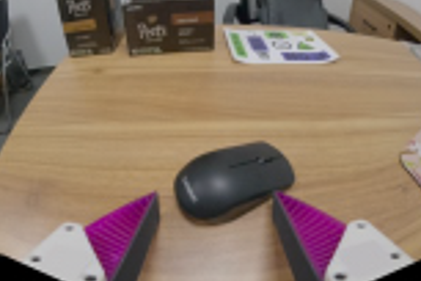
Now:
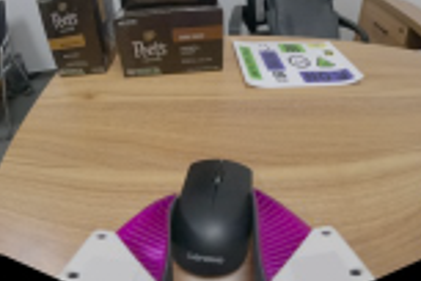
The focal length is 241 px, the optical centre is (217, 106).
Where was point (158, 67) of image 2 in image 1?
[158, 47]
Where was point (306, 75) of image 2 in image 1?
[287, 55]
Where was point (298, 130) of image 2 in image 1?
[277, 95]
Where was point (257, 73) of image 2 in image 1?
[243, 52]
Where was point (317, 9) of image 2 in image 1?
[308, 7]
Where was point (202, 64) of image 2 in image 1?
[196, 45]
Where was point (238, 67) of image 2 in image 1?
[227, 48]
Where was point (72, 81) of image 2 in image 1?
[82, 60]
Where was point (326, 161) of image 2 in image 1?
[300, 117]
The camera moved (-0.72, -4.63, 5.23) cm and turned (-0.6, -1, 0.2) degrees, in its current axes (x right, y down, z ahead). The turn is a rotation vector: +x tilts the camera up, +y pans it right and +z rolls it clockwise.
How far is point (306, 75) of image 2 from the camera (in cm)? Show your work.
In image 1: (287, 55)
Lens distortion: too large to triangulate
Estimated depth: about 34.9 cm
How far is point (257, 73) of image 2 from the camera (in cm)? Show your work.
In image 1: (243, 52)
Lens distortion: small
With the camera's turn undone = (243, 52) rotated by (0.6, 1, -0.2) degrees = (247, 49)
Parallax in y = 49 - 73 = -24 px
Pixels from centre = 49 - 106 = -57 px
Depth = (focal length * move down - pixels from centre * move ahead) / parallax = (241 * (-4.63) - (-57) * 5.23) / (-24) = (-1115.83 - (-298.11)) / (-24) = -817.72 / (-24) = 34.1 cm
